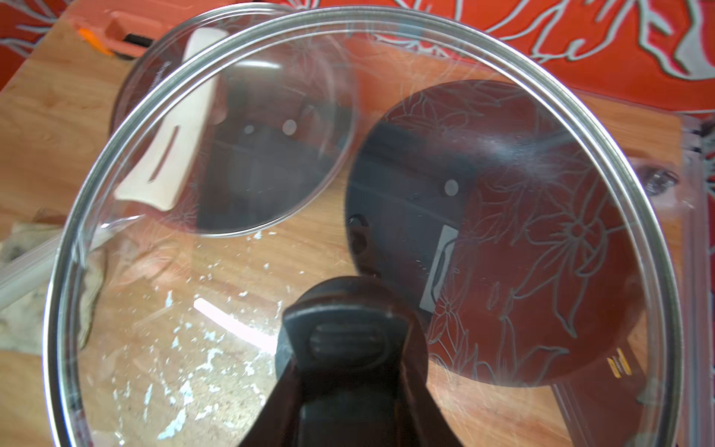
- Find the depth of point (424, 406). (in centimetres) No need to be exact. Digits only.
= 7
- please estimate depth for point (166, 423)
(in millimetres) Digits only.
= 300
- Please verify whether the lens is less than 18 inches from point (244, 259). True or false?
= true
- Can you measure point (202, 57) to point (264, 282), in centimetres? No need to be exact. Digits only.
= 27
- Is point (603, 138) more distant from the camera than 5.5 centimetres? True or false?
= true
